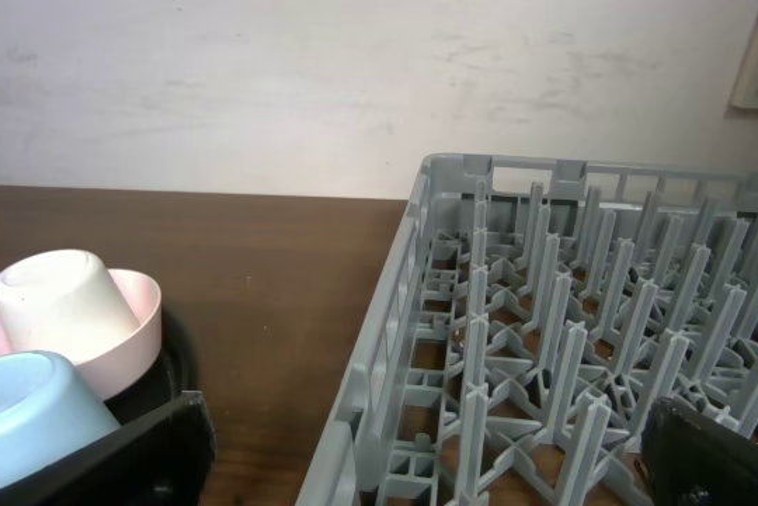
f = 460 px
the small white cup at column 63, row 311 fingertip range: 28.8 centimetres
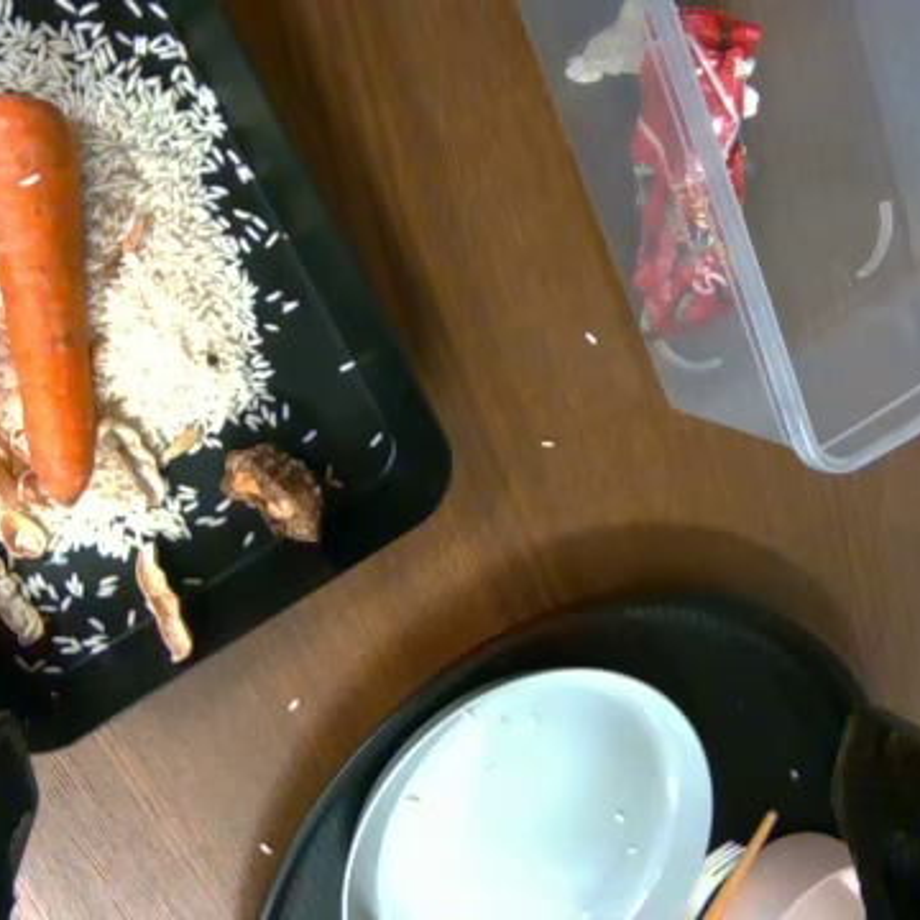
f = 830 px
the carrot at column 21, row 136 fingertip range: 23.9 centimetres
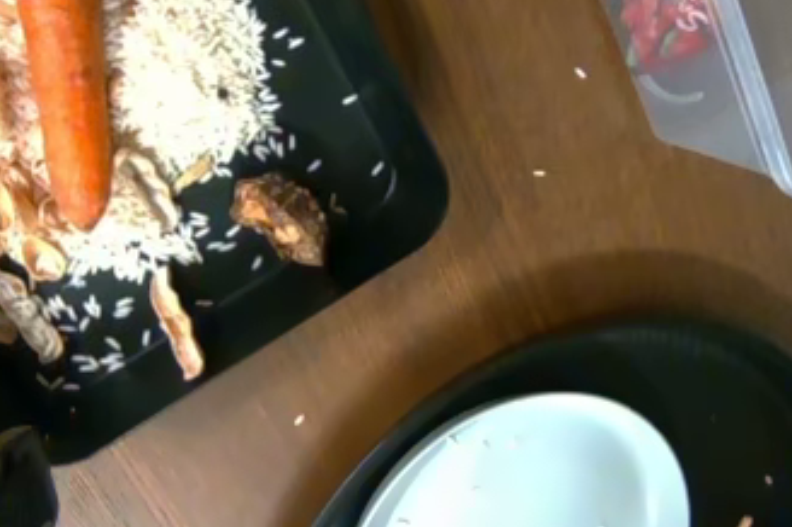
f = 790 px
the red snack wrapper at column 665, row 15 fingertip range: 25.3 centimetres
